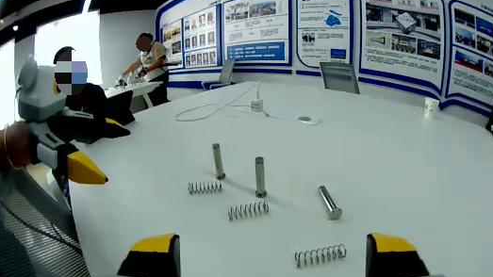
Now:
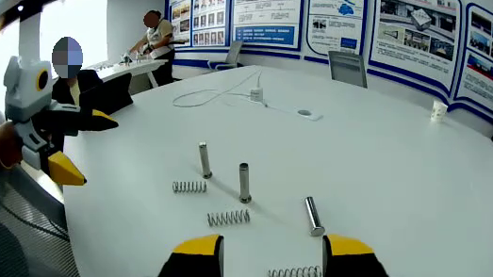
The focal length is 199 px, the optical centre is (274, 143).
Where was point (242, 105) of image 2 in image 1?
[244, 116]
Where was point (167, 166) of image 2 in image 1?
[179, 171]
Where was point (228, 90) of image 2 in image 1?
[228, 104]
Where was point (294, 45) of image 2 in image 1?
[285, 60]
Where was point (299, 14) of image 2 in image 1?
[288, 29]
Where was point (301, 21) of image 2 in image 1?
[290, 35]
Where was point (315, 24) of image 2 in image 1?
[304, 37]
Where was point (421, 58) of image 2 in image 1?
[410, 61]
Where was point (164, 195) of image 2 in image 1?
[180, 195]
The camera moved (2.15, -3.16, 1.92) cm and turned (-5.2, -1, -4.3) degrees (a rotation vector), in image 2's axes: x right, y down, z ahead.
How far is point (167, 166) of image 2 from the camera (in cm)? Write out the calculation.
Same point in image 1: (179, 171)
Lens distortion: too large to triangulate
Depth by eye ~ 31.1 cm
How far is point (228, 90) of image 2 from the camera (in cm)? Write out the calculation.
Same point in image 1: (228, 104)
Lens distortion: small
Corrected for the turn = (228, 104) rotated by (5.2, 1, 4.3) degrees = (234, 82)
Disparity in y = 82 - 90 = -8 px, too small to triangulate
Depth by eye ~ 71.6 cm
